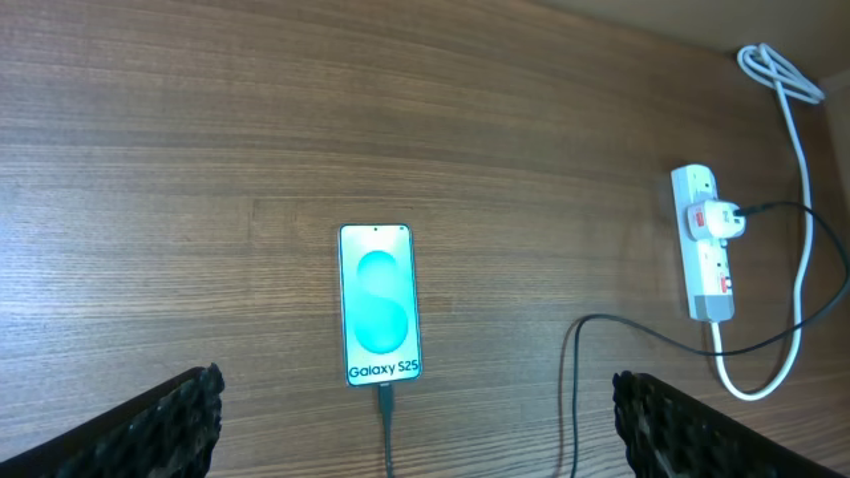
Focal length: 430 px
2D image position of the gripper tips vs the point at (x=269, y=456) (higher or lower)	Higher.
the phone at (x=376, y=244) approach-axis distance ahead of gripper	291 mm.
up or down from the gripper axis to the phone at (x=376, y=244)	Down.
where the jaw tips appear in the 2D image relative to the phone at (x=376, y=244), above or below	Below.
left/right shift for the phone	Left: 46 mm.
